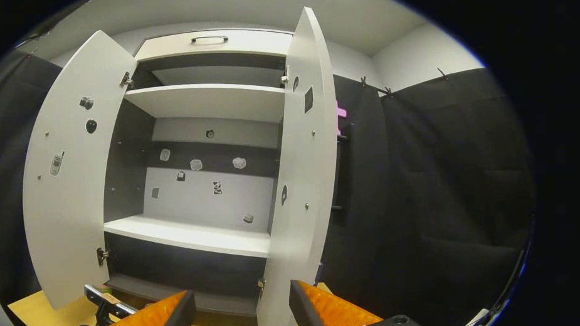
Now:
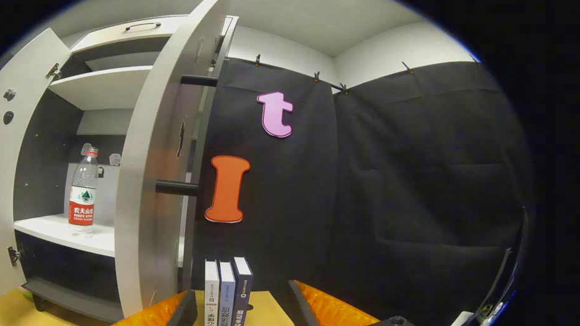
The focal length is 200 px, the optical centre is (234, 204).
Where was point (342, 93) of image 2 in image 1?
[388, 97]
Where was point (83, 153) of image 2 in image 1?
[161, 158]
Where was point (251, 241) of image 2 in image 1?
hidden
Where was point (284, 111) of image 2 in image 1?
[339, 117]
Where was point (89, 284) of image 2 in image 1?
[173, 278]
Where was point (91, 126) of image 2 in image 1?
[165, 133]
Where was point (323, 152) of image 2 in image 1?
[376, 155]
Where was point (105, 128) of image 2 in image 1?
[181, 135]
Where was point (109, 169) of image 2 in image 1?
[190, 173]
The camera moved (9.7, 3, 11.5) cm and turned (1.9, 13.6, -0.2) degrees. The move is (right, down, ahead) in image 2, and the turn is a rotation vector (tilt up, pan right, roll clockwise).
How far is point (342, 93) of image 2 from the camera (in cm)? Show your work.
Same point in image 1: (388, 97)
Lens distortion: too large to triangulate
Estimated depth ≈ 90.2 cm
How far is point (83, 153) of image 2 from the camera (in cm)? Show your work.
Same point in image 1: (161, 158)
Lens distortion: too large to triangulate
Estimated depth ≈ 57.9 cm
